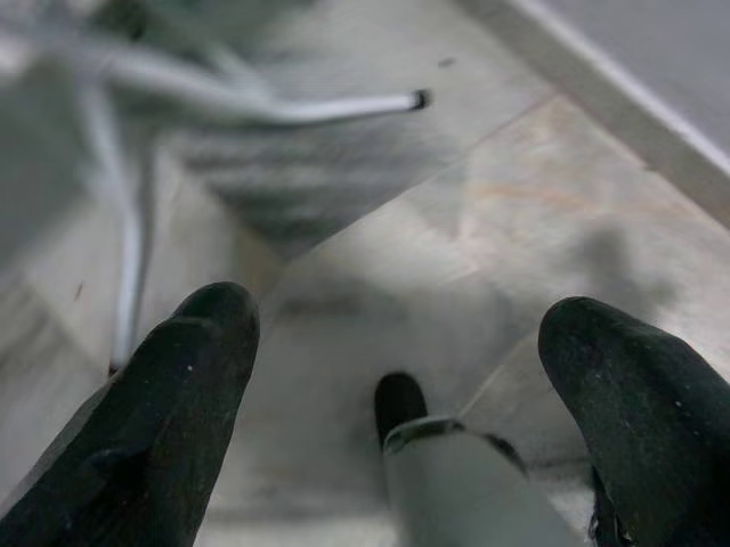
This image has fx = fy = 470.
<question>nearer the camera? the surface at [55, 193] or the surface at [679, 381]</question>
<answer>surface at [679, 381]</answer>
<question>how far away is the surface at [157, 354] from the camera in this shot
Measure in cm. Round it. Leave out the unit.</question>
<answer>7</answer>
<question>Camera distance of the surface at [80, 223]? Measure in cm. Round it. Leave out the unit.</question>
<answer>76</answer>
